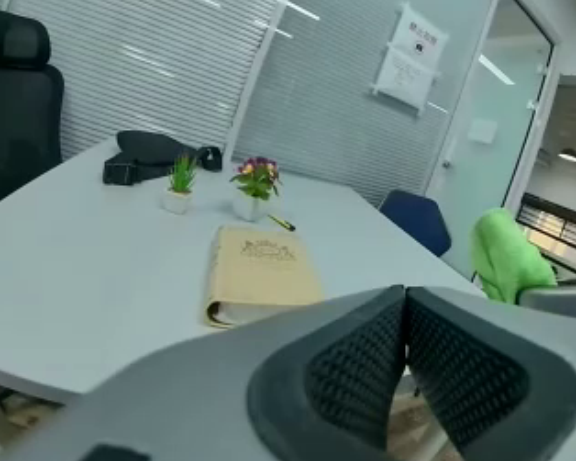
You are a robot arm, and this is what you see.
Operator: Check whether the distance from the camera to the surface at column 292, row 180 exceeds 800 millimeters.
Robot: yes
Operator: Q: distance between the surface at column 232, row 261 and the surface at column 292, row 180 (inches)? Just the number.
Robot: 29.6
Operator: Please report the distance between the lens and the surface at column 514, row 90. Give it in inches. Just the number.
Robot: 52.8
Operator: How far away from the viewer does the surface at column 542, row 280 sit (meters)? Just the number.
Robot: 0.146
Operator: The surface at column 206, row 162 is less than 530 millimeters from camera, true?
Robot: no
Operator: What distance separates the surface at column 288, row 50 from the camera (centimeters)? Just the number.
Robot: 100.2
